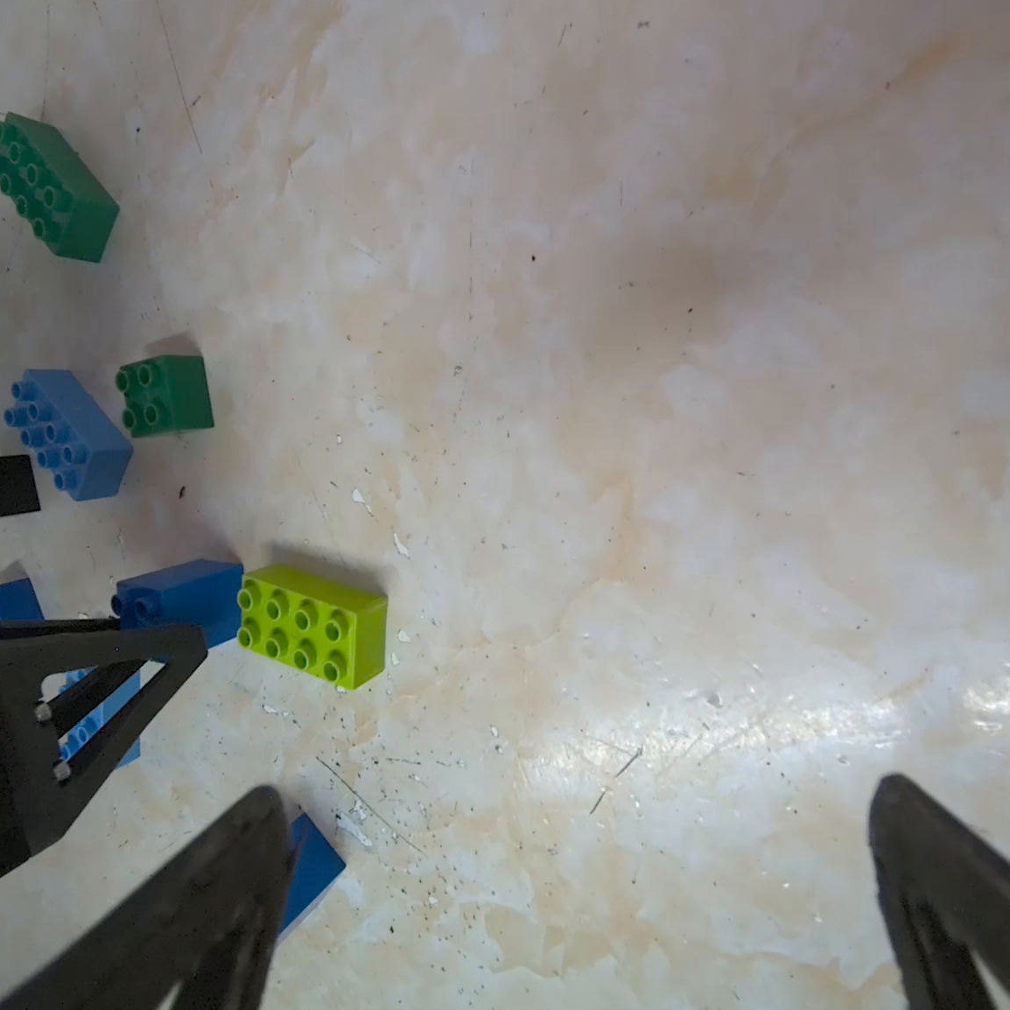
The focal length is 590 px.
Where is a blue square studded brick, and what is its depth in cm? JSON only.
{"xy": [73, 441], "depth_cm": 29.6}
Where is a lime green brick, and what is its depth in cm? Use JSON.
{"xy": [312, 623], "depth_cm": 24.0}
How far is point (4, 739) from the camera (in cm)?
19.0
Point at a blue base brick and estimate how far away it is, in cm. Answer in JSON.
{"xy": [190, 594], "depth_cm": 26.1}
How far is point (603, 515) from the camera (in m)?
0.210
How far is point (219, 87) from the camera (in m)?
0.257
